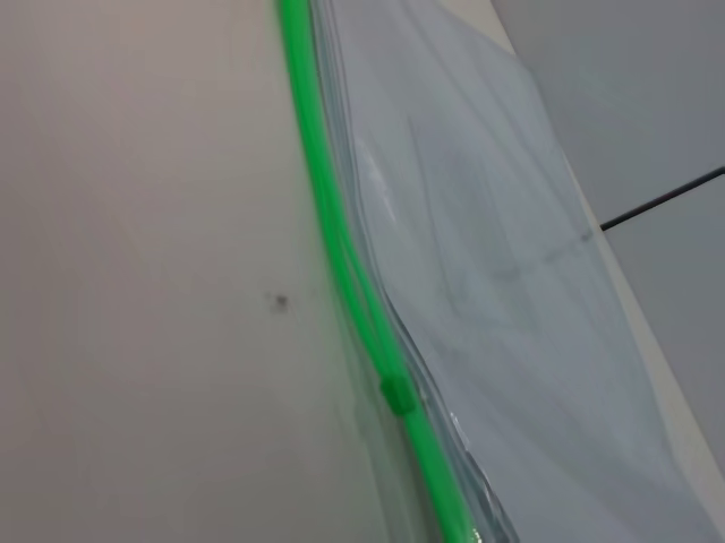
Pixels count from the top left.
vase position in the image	no vase in view
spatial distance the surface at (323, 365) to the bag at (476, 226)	13.6 cm
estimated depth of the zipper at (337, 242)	24.4 cm
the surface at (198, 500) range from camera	16.7 cm
